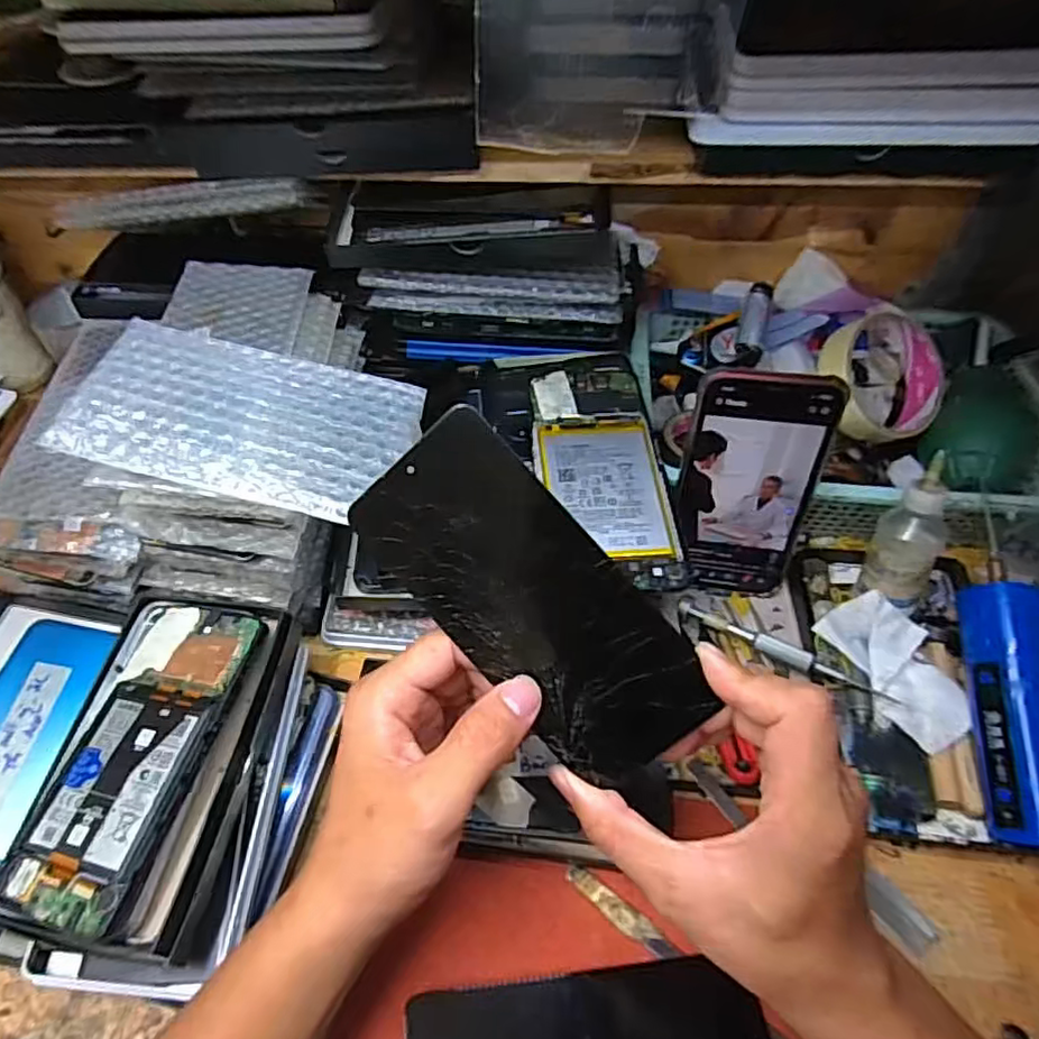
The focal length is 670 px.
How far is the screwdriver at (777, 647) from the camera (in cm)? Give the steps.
Edges: (679, 609), (903, 704)
Physical span parallel to the image plane ≈ 14.7 cm
Apparent span = sqrt((903 - 679)^2 + (704 - 609)^2) = 243 px
Distance from the camera = focal length * physical span / apparent span = 670 * 14.7 / 243 = 40.5 cm
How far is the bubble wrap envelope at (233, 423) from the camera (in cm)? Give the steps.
Edges: (81, 383), (397, 462)
Physical span parallel to the image plane ≈ 17.0 cm
Apparent span = sqrt((397 - 81)^2 + (462 - 383)^2) = 326 px
Distance from the camera = focal length * physical span / apparent span = 670 * 17.0 / 326 = 34.9 cm
